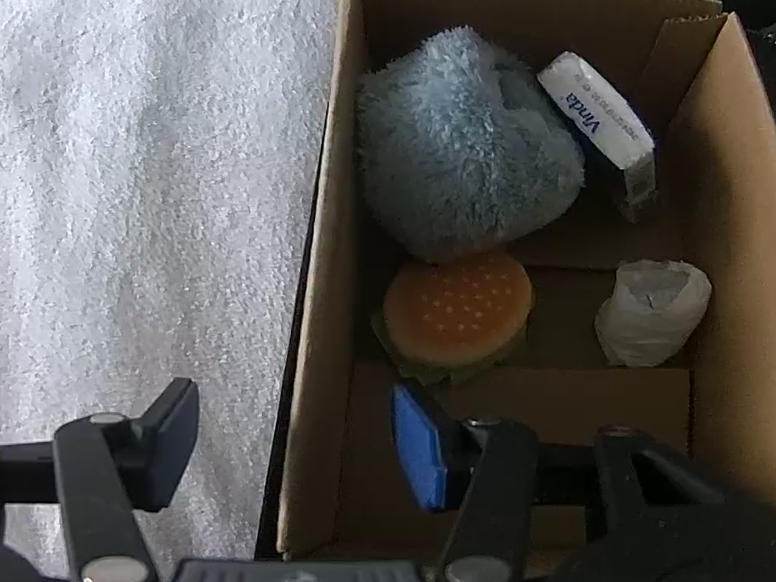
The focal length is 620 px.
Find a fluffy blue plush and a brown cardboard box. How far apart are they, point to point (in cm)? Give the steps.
Fluffy blue plush: pixel (468, 156), depth ~ 17.2 cm
Brown cardboard box: pixel (742, 401), depth ~ 15.6 cm
Offset across the image ~ 12.1 cm
Depth offset = 17.2 - 15.6 = 1.6 cm
Total distance = sqrt(offset across the image**2 + depth offset**2) = sqrt(12.1**2 + 1.6**2) = 12.2 cm
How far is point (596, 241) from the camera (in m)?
0.231
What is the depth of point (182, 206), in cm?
28.6
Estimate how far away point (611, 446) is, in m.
0.084
